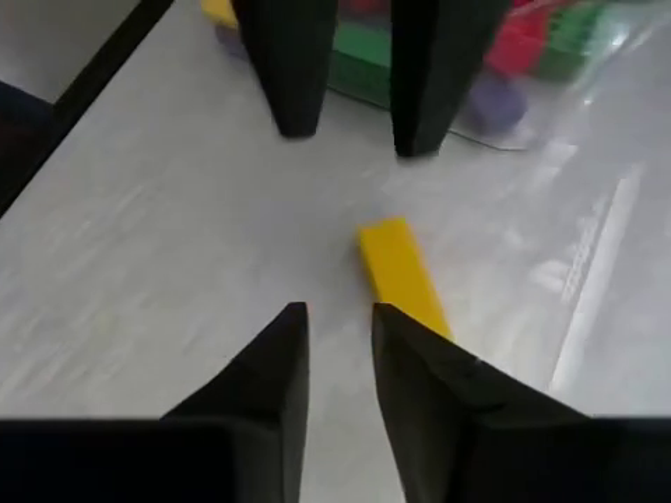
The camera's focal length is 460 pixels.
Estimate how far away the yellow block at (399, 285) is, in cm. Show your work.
Physical span ≈ 2.5 cm
Edges: (376, 295), (426, 275)
Span in the image = sqrt((426 - 376)^2 + (295 - 275)^2) = 54 px
Distance = focal length * physical span / span in the image = 460 * 2.5 / 54 = 21.3 cm
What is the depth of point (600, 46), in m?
0.26
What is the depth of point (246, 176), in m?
0.26
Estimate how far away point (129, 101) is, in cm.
28.7
